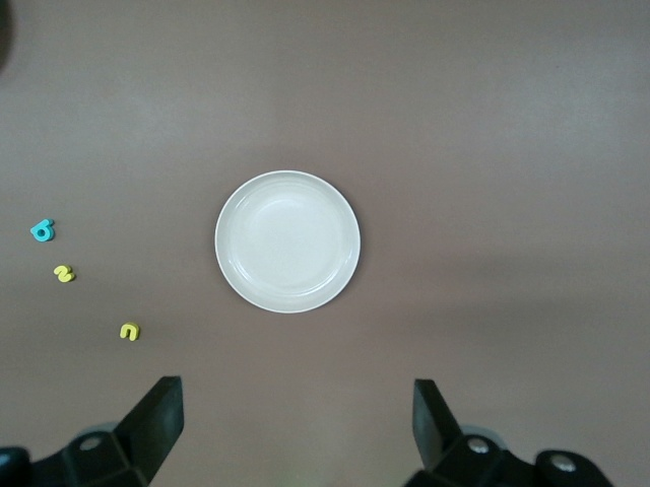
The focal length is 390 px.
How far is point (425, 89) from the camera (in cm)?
52.1
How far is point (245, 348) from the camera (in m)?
0.593
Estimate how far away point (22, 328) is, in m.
0.591
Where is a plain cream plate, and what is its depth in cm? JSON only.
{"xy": [288, 240], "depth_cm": 55.5}
